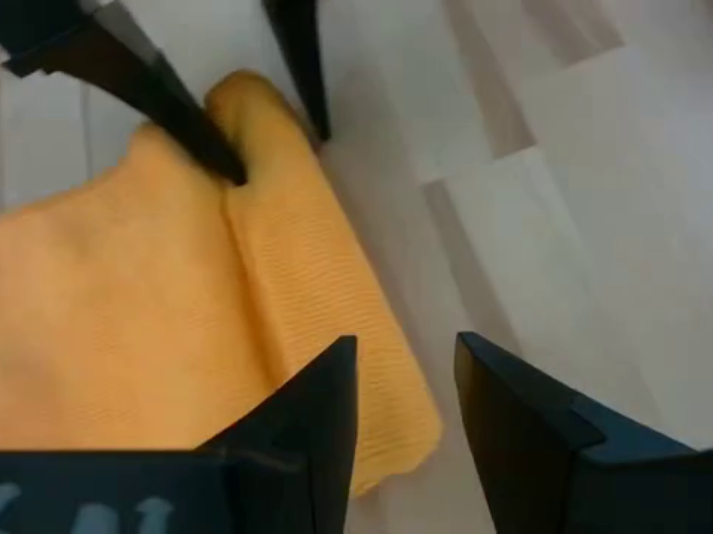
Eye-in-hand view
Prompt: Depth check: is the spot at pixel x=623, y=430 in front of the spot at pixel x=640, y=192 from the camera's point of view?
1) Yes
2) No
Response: 1

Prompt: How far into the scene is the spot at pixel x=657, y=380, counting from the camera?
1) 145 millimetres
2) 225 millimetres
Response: 1

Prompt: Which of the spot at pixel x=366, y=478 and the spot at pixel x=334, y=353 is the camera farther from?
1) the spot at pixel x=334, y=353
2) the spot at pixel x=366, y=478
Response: 2

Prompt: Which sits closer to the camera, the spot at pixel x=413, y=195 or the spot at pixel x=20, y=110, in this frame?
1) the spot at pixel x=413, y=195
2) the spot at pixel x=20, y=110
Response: 1

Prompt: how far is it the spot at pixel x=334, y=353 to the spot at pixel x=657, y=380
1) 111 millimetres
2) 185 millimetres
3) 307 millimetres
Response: 1

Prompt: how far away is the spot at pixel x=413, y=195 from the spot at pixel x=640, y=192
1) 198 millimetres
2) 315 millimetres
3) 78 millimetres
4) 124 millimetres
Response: 3

